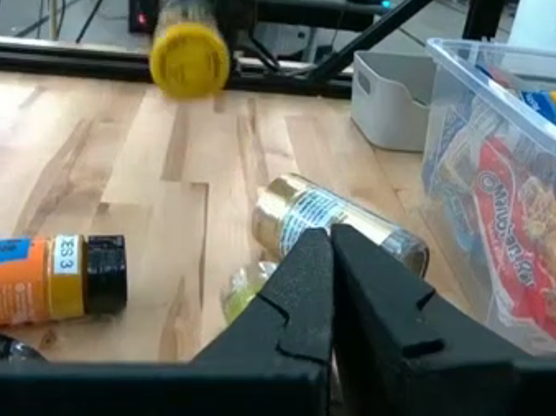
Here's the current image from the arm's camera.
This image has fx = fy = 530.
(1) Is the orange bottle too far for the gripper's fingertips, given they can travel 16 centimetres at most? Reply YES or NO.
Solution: YES
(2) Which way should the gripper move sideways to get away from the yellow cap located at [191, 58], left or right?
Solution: right
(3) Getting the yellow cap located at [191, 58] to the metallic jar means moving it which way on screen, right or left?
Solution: right
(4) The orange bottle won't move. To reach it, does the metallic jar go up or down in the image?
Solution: down
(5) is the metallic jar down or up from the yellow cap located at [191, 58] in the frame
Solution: down
